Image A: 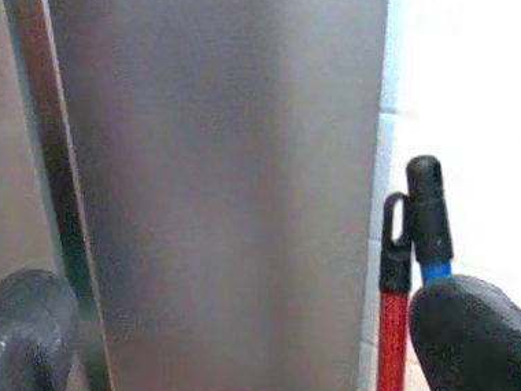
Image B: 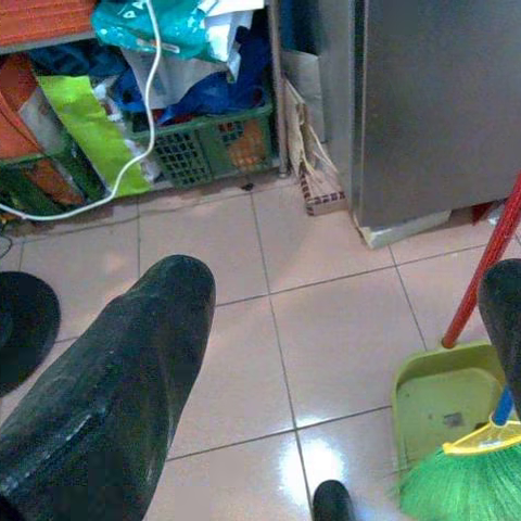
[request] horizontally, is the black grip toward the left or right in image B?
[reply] left
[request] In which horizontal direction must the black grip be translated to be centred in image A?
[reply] left
